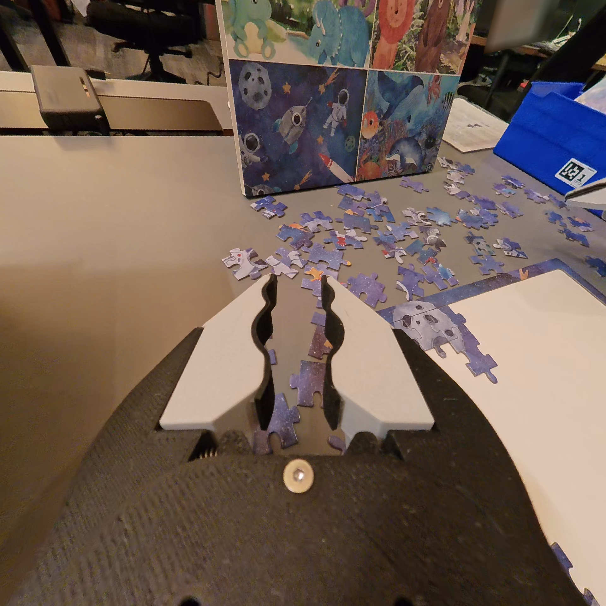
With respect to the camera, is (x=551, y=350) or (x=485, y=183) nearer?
(x=551, y=350)

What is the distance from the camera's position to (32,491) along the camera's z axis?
0.403ft

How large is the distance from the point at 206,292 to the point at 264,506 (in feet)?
0.584

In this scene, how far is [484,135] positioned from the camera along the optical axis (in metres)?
0.534

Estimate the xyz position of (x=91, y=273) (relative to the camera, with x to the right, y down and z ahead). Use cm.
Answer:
(-16.2, -2.3, 19.5)

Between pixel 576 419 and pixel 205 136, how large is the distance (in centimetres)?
50.3

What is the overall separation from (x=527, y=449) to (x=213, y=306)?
245mm

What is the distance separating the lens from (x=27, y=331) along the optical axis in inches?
6.43

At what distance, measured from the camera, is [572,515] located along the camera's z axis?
156mm

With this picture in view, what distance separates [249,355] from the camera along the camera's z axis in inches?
3.26

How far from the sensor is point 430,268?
26.5 cm

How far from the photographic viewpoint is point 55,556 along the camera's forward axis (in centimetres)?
4.3

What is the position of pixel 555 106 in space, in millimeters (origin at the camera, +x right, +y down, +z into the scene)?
(392, -305, 395)

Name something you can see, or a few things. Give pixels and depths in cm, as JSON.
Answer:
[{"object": "illustrated puzzle box", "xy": [328, 115], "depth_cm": 27.2}, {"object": "blue bin", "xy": [550, 131], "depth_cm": 41.0}]

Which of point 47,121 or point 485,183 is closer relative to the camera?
point 47,121

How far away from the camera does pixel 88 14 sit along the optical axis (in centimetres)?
129.2

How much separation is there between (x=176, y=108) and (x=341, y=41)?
0.259 metres

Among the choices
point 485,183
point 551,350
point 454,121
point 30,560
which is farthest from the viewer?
point 454,121
